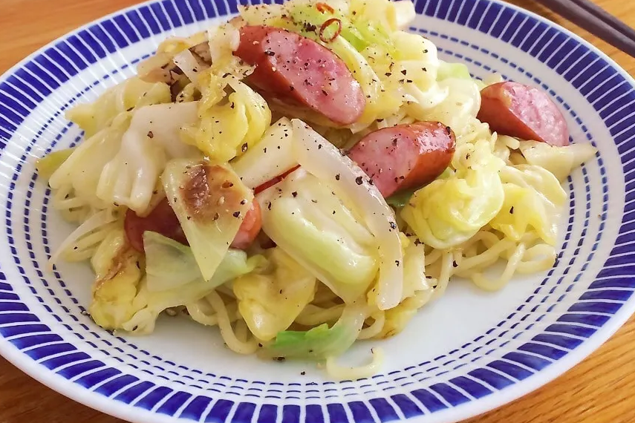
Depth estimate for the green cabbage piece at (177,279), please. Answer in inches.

Looks like 13.7 inches.

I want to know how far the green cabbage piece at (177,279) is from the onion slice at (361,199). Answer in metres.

Around 0.061 metres, point to point.

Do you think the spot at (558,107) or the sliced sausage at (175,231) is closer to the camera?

It looks like the sliced sausage at (175,231) is nearer.

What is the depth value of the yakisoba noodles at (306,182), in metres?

That's 0.355 metres.

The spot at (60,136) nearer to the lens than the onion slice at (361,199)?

Nope.

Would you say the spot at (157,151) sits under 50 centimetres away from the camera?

Yep.

